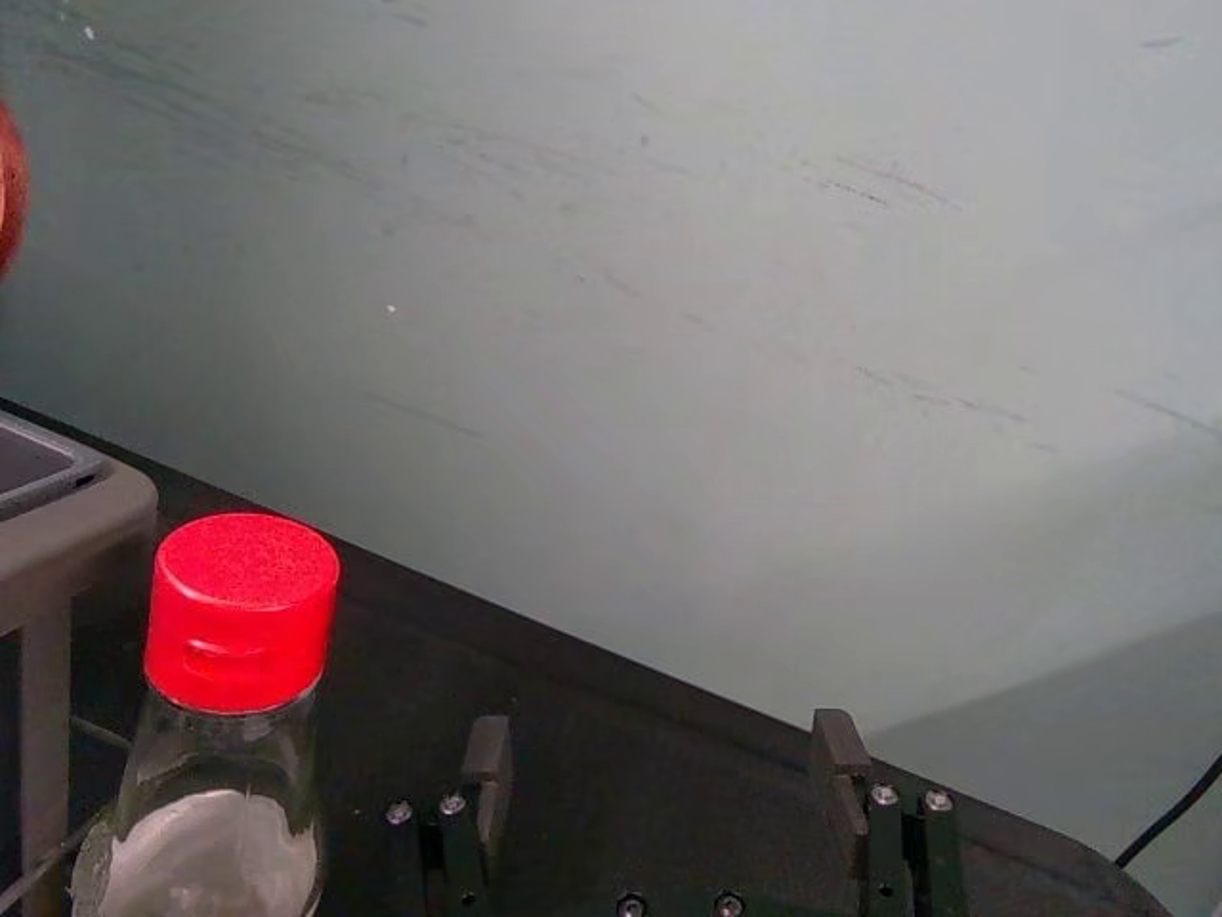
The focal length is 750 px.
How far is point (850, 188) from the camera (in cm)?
57.2
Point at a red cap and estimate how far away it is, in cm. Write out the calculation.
Position in the image: (243, 581)
Edge pixels: (230, 714), (252, 514)
Span in the image = sqrt((252 - 230)**2 + (714 - 514)**2) = 201 px
Physical span ~ 3.5 cm
Distance from the camera = focal length * physical span / span in the image = 750 * 3.5 / 201 = 13.1 cm
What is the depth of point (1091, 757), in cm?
69.9
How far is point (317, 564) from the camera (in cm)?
13.3
